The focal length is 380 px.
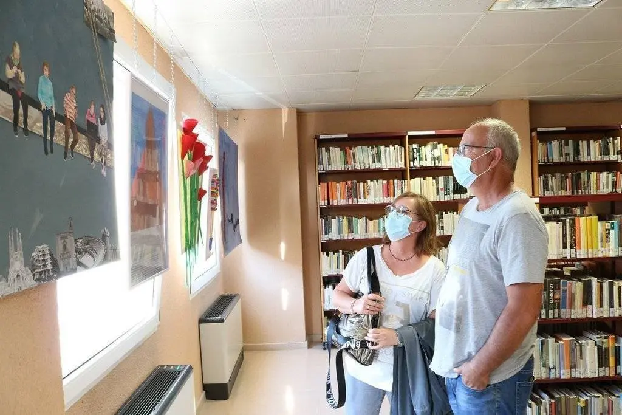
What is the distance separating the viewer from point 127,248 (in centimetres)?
149

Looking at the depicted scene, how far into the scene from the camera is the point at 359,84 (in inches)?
139

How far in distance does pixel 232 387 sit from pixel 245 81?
9.00 feet

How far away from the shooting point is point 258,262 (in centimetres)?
438

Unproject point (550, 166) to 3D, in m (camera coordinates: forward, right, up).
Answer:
(4.50, 2.87, 0.49)

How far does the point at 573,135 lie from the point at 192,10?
4558mm

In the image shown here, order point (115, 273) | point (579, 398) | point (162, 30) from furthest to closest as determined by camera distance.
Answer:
point (579, 398) > point (162, 30) > point (115, 273)

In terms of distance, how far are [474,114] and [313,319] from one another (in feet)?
10.5

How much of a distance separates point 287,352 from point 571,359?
8.79ft

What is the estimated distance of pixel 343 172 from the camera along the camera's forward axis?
4.45 m

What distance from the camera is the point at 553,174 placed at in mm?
4418

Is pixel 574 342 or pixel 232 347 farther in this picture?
pixel 232 347

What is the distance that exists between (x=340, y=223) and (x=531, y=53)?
241 cm

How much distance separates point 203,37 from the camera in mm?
2422

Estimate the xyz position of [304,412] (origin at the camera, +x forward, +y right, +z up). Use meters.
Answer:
(2.96, -0.05, -1.62)

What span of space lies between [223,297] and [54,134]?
319cm

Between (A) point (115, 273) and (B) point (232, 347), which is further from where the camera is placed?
(B) point (232, 347)

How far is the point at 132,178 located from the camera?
1.55 m

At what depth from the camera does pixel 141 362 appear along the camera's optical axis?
1.97 meters

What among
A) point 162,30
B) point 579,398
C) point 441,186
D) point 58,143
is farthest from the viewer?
point 441,186

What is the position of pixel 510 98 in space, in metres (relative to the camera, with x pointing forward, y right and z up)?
(4.28, 2.27, 1.24)

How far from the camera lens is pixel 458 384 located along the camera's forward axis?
1.35m

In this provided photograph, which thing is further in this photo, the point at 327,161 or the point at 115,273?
the point at 327,161
